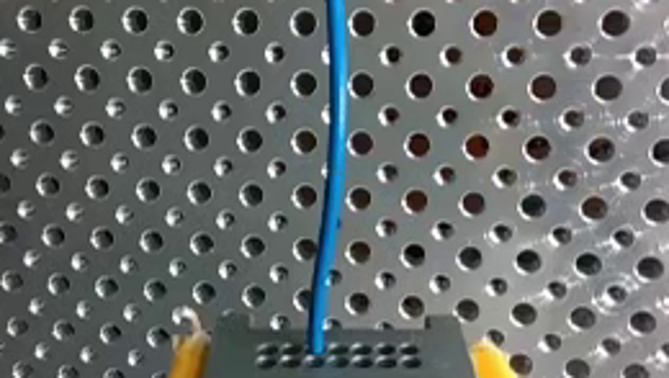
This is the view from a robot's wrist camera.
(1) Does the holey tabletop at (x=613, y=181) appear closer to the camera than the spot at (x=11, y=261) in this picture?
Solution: yes
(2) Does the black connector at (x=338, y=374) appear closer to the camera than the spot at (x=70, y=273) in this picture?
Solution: yes
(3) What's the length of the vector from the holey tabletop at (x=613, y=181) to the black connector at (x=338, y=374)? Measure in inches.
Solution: 6.8 in
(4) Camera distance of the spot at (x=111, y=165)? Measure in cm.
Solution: 29.1 cm
